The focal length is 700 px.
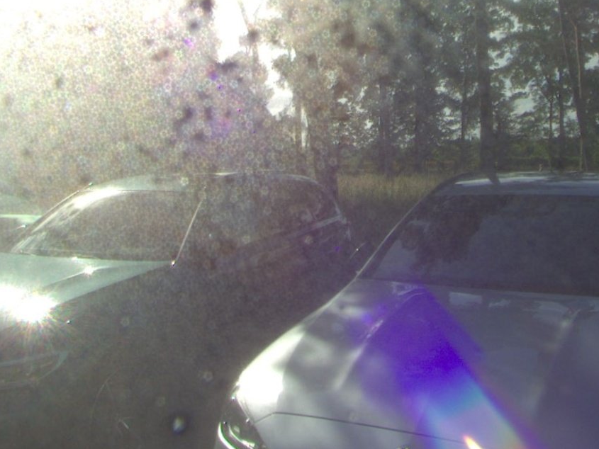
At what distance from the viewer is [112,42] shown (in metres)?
8.54

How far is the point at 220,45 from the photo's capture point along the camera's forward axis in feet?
78.4

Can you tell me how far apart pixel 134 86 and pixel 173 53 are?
3.05 m

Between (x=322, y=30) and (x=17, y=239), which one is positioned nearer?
(x=17, y=239)

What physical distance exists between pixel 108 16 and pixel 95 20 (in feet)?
0.74

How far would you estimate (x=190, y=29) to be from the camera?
22.8m

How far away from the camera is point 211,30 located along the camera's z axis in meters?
23.3

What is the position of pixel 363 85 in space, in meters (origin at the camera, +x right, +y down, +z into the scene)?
(1.19, -2.54, 13.10)

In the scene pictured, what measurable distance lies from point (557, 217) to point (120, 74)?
22.1m

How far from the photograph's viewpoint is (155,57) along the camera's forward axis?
2281 cm

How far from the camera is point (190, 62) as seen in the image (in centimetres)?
2276

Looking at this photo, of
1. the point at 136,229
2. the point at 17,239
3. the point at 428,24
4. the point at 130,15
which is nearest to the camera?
the point at 17,239

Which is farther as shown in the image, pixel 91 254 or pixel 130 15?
pixel 130 15

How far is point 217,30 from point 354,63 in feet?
47.1

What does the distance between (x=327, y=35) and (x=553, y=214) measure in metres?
6.63

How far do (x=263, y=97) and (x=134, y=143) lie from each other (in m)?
17.4

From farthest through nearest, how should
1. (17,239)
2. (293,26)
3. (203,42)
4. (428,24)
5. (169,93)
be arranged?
(169,93), (203,42), (428,24), (293,26), (17,239)

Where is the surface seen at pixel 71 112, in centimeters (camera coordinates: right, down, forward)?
(-855, -401, 2554)

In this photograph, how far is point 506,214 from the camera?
3.53m

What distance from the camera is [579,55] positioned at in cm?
4647

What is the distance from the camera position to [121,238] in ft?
18.6

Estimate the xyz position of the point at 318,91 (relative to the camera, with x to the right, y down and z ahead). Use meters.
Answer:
(0.32, -2.19, 11.77)

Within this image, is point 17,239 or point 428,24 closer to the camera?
point 17,239
